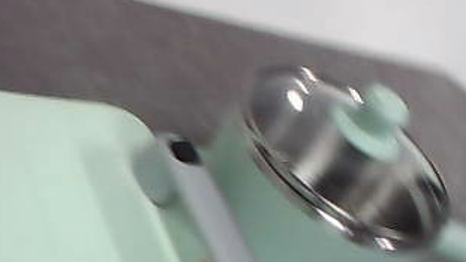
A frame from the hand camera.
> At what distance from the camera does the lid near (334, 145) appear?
Roughly 41.1 cm from the viewpoint.
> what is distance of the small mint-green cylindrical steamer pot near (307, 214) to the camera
37.1 cm.
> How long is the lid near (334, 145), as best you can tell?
Estimated 14.8 cm.
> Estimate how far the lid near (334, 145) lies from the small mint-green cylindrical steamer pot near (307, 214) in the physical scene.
I'd say 6.1 cm.
